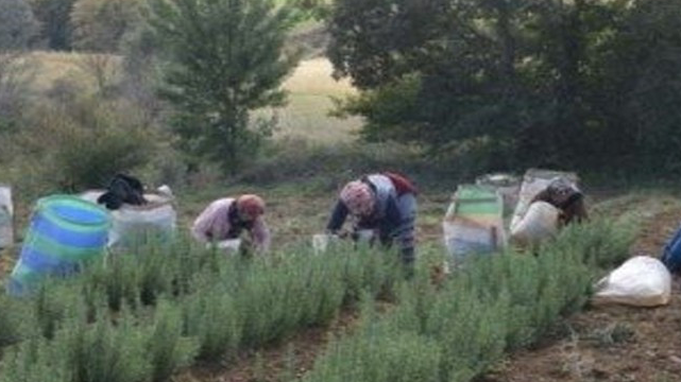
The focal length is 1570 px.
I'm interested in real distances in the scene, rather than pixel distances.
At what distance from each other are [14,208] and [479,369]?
13162 millimetres

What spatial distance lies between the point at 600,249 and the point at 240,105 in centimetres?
1412

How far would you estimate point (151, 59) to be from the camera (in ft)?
128

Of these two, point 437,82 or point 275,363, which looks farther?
point 437,82

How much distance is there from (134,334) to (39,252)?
3219 millimetres

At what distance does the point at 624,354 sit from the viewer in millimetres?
8581

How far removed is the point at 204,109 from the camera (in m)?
24.6

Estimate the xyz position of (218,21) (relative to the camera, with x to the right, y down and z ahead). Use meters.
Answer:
(-1.89, -2.63, 24.23)

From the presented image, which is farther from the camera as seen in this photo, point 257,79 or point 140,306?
point 257,79

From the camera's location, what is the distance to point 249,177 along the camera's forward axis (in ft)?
80.4

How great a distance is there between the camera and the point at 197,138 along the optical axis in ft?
81.6

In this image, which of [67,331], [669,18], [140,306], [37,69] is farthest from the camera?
[37,69]

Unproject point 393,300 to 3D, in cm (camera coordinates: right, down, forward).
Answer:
(34, 71, 1019)

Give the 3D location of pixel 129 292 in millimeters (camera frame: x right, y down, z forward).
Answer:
(-1319, 633, 9787)

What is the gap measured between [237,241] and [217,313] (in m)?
2.68

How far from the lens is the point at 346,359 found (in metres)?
6.71

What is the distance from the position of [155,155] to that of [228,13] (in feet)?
8.15

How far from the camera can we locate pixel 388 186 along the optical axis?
11.1m

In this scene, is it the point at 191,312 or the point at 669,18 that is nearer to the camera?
the point at 191,312

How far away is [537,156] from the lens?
23.8 m

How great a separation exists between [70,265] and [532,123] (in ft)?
44.1

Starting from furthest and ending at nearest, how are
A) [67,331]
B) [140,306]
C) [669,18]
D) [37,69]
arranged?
[37,69] → [669,18] → [140,306] → [67,331]

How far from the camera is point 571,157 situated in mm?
23835
